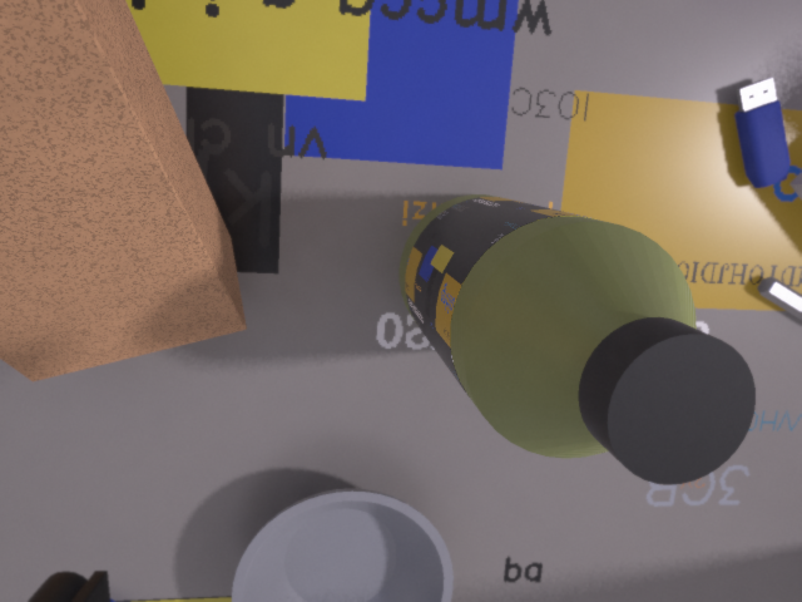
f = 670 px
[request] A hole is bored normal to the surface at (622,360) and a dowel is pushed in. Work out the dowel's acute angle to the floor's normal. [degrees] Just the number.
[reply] 90
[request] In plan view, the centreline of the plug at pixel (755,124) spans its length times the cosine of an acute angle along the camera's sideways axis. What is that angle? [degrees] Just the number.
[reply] 71
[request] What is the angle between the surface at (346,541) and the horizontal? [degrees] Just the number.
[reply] 0
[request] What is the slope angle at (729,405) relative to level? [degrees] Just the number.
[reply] 0
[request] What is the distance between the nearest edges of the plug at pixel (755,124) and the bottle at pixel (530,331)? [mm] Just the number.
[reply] 87
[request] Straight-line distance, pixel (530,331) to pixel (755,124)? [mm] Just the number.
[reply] 174
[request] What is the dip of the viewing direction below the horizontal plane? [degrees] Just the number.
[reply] 74
